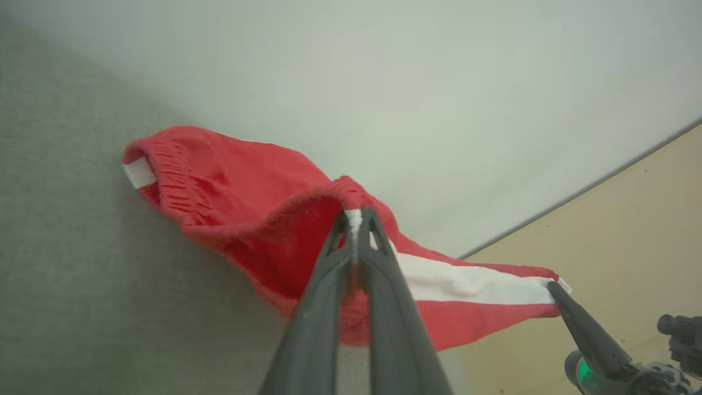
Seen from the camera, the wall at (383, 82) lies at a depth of 48.3 cm.
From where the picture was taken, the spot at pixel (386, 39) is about 42.8 cm away.
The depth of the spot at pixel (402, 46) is 44.5 cm.
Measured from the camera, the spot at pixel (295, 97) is 44.9 cm away.
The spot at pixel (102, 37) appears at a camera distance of 30.4 cm.
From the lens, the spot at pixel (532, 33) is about 49.9 cm away.
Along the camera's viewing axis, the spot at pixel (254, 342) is 18.5 cm out.
